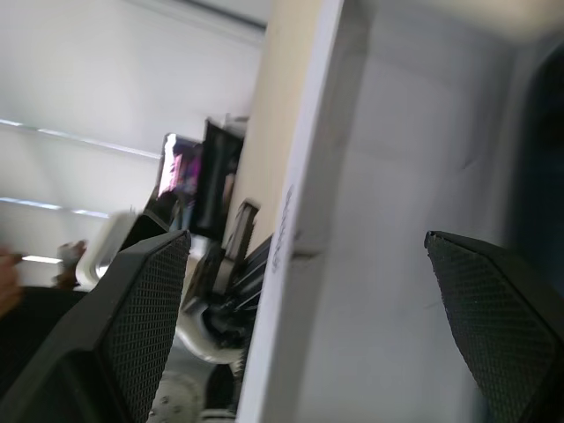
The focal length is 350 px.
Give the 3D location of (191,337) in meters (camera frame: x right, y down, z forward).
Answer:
(-0.047, 0.069, 0.190)

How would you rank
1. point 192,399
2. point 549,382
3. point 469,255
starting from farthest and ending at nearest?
1. point 192,399
2. point 469,255
3. point 549,382

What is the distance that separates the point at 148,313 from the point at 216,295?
114mm

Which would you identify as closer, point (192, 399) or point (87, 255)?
point (87, 255)

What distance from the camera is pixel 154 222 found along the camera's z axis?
0.625ft

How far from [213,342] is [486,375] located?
0.475ft

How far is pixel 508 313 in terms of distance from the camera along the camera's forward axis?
0.219 ft

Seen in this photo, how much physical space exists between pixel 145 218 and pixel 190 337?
0.228 feet

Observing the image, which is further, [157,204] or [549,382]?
[157,204]

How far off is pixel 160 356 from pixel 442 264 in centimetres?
7.6

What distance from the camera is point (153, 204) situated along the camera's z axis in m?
0.20

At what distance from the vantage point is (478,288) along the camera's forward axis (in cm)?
7.7

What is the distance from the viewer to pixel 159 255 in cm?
7.8

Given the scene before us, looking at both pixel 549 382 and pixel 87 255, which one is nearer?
pixel 549 382

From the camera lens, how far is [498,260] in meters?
0.07

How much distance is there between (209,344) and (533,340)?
160 mm

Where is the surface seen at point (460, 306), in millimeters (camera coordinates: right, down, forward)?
(45, 23, 85)

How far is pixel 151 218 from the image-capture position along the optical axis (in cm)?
19.0

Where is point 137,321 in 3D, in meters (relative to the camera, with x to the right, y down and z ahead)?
(-0.027, 0.021, 0.066)

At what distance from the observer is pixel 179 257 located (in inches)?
3.64

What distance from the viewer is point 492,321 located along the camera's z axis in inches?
2.82

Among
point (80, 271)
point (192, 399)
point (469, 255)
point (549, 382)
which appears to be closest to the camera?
point (549, 382)
